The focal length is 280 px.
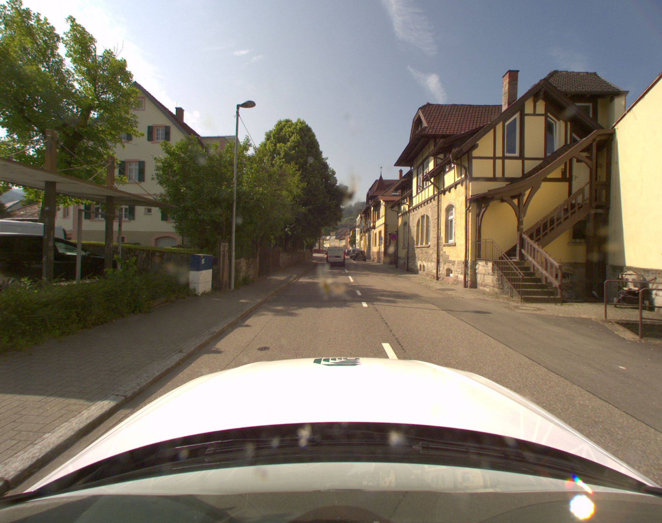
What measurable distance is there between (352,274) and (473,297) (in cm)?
823

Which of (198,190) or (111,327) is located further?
(198,190)

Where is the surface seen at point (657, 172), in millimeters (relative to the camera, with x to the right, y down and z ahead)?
(8794, -2357, 7466)

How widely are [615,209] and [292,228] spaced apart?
19.2 m

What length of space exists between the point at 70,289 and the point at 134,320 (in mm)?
1097

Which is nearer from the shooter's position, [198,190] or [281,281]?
[198,190]

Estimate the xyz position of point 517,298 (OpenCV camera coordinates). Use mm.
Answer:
(5997, 1170, 9095)

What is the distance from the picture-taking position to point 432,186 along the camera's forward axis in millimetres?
16274

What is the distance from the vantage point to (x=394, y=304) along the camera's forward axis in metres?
7.96

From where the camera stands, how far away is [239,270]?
10.1 meters

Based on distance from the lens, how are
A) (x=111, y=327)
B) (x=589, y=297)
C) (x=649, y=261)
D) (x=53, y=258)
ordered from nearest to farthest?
(x=111, y=327), (x=53, y=258), (x=649, y=261), (x=589, y=297)

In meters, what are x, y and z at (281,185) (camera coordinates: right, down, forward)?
(-2.01, -3.07, 11.41)

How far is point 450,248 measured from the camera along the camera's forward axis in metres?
13.8

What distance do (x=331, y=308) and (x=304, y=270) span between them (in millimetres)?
12543

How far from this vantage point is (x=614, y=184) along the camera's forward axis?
1016cm

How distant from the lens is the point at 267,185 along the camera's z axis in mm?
11106

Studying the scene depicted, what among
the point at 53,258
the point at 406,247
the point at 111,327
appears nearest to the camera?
the point at 111,327

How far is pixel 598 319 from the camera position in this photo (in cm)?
640

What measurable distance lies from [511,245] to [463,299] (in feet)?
15.1

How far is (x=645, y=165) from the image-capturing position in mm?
8069

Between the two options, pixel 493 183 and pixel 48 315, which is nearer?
pixel 48 315

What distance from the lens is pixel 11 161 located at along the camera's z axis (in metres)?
4.32

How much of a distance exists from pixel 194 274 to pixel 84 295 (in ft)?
11.6
